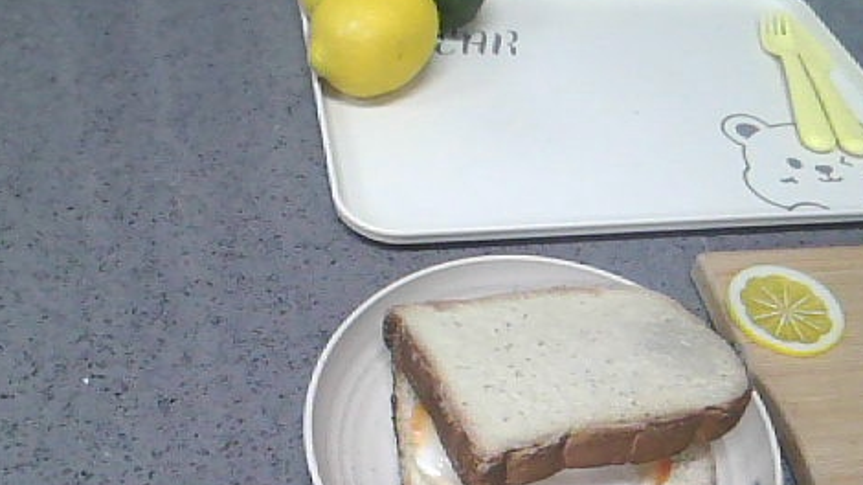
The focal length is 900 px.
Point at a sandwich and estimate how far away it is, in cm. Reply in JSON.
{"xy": [560, 414], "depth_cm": 33.8}
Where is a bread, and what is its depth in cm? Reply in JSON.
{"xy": [537, 383], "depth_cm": 35.3}
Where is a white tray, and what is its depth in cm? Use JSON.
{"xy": [601, 103], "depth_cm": 57.9}
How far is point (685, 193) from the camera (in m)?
0.53
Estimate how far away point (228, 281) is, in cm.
43.7
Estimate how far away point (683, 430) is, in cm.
34.6
